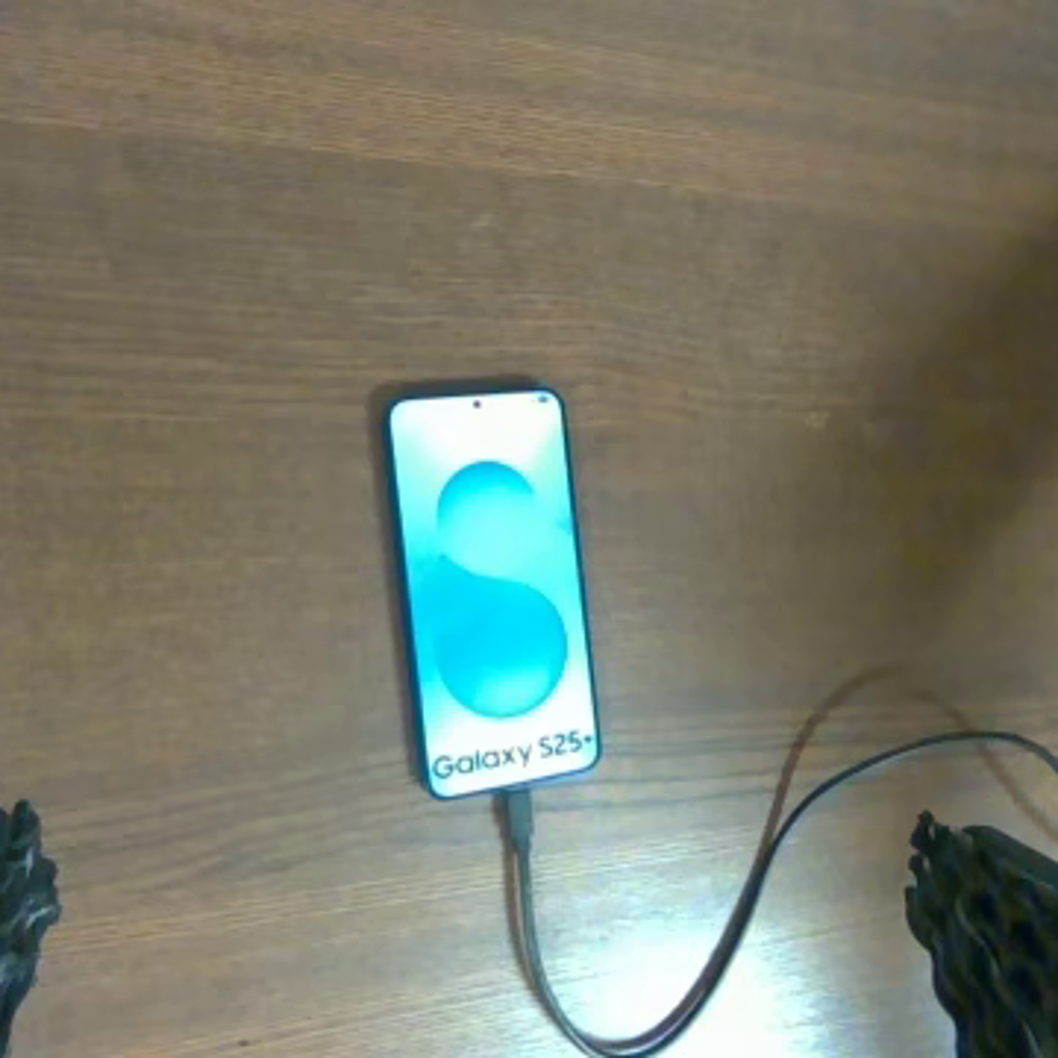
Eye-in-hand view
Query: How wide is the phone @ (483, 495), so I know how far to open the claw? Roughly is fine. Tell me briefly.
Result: The estimated width of the phone @ (483, 495) is 0.07 meters.
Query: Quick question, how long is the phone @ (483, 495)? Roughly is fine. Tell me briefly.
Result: The length of the phone @ (483, 495) is about 0.16 meters.
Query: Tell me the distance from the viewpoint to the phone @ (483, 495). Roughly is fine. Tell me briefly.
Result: Relative to the camera, the phone @ (483, 495) sits at a depth of 0.38 meters.
